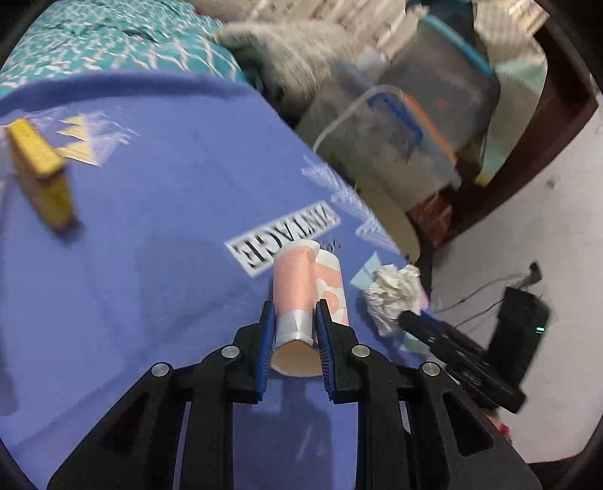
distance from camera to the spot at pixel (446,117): 43.2 cm.
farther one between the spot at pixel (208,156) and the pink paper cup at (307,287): The spot at pixel (208,156).
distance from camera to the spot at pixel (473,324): 67.8 cm.
